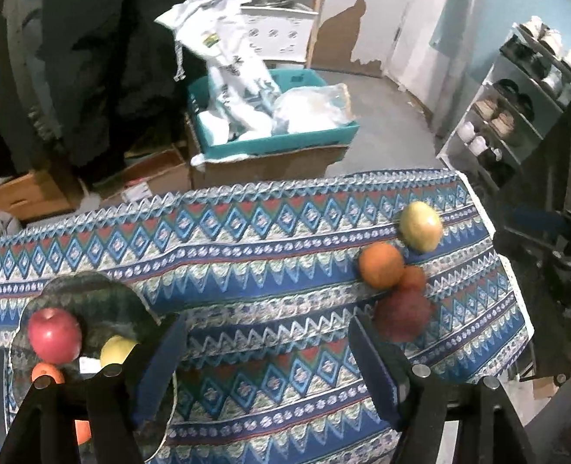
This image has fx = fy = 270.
In this image, the depth of point (419, 129) is roughly 133.5 cm.
In this image, the depth of point (368, 101) is roughly 137.5 cm.
In this image, the depth of point (174, 404) is roughly 19.0 cm.
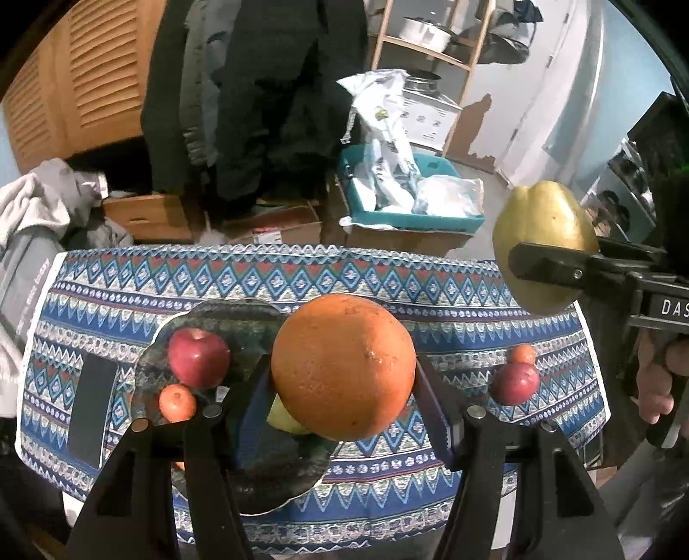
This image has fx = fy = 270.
In this image, the depth of the glossy red apple at (198, 356) is roughly 24.2 cm.
In this image, the depth of point (436, 218) is roughly 55.0 cm.
In this image, the depth of point (451, 350) is roughly 36.4 cm.
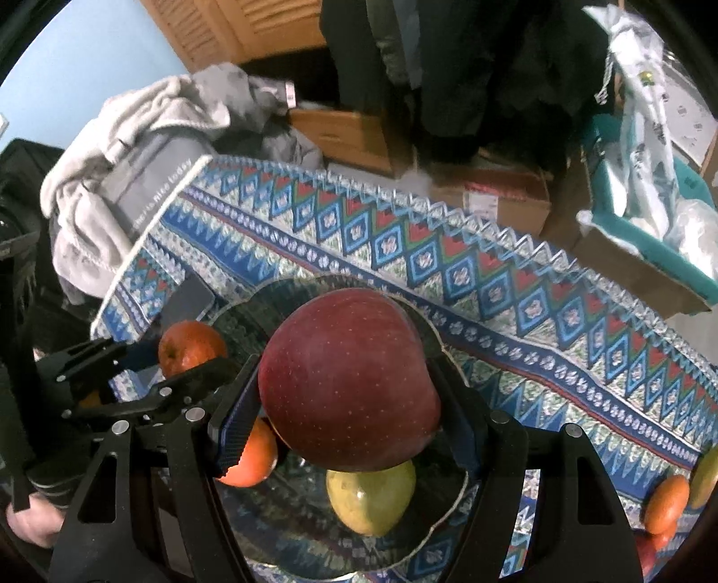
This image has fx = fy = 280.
In this image, the depth of the yellow-green pear-like fruit at (370, 500) is roughly 13.1 cm.
In this image, the depth of point (357, 82) is roughly 39.6 cm.
In this image, the depth of the counter cloth at (494, 287) is roughly 21.1 cm.
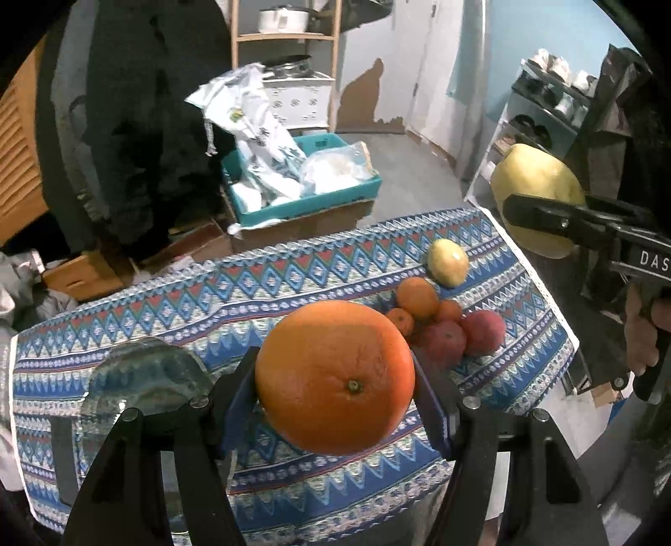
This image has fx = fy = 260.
In this image, the depth of the teal crate at (302, 201) is roughly 51.4 cm.
In this image, the depth of the patterned tablecloth at (268, 289) is roughly 35.5 cm.
In this image, the depth of the yellow-green mango at (448, 262) is roughly 37.7 cm.
